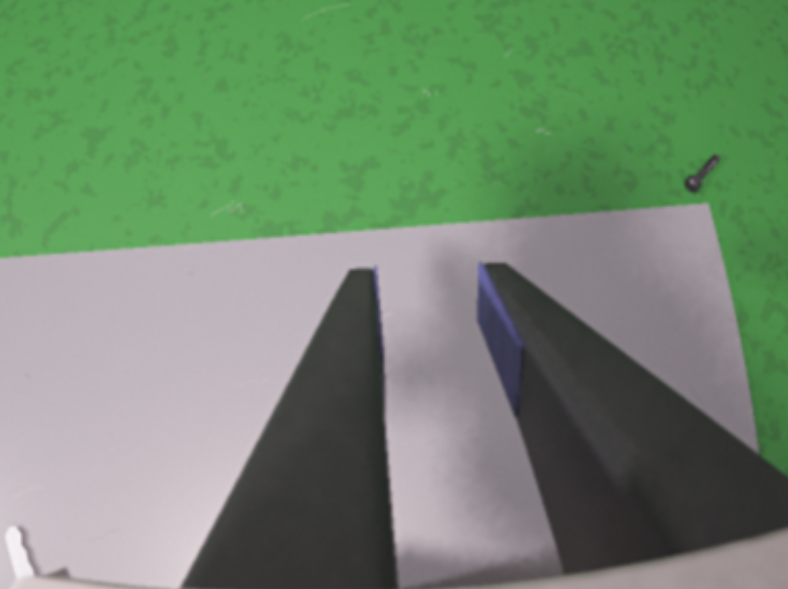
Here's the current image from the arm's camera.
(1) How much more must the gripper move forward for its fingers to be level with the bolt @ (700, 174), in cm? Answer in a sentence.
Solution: The along-axis distance from the fingertips to the bolt @ (700, 174) works out to 12 centimetres.
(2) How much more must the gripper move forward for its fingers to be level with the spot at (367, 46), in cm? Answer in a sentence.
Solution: The along-axis distance from the fingertips to the spot at (367, 46) works out to 17 centimetres.
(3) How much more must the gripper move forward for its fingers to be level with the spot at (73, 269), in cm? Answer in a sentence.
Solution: The along-axis distance from the fingertips to the spot at (73, 269) works out to 11 centimetres.
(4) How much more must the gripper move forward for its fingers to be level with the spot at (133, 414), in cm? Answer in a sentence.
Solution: The along-axis distance from the fingertips to the spot at (133, 414) works out to 7 centimetres.
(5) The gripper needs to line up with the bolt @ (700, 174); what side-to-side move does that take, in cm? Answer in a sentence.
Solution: With respect to the gripper tips, the lateral displacement of the bolt @ (700, 174) is 13 centimetres to the right.
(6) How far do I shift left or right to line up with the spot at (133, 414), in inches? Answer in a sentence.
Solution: The side offset from the fingertips to the spot at (133, 414) works out to 4 inches to the left.
